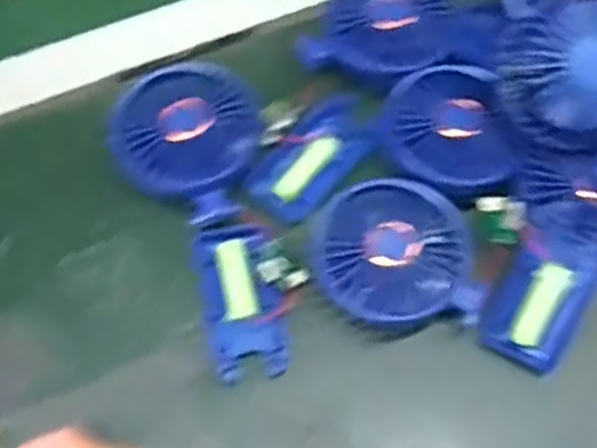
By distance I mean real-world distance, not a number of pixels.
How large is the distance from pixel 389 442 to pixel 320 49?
0.254m

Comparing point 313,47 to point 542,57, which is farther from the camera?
point 313,47

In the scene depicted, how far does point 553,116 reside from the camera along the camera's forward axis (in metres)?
0.451

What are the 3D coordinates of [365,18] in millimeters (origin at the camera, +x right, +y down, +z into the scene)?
(45, -138, 528)

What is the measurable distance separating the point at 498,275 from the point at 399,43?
17.7 cm

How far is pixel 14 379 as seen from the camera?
1.491ft

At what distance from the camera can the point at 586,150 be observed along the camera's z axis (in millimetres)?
468

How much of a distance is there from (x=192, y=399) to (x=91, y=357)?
0.067 m

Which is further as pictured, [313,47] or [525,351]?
[313,47]

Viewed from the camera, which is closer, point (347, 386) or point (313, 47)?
point (347, 386)

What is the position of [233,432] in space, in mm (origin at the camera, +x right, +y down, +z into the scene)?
(-37, 119, 448)

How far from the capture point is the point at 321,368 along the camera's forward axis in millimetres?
463

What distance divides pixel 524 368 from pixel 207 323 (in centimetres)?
19.0

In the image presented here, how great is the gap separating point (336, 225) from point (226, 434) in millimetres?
135

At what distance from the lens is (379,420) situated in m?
0.451

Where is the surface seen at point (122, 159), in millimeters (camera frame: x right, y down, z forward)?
(-108, -39, 477)

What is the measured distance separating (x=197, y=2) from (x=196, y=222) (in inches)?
7.11

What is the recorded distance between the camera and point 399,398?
1.499 feet

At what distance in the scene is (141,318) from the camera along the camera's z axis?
1.568 feet

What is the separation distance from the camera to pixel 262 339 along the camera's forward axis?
1.511 ft

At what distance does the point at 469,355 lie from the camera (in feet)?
1.540
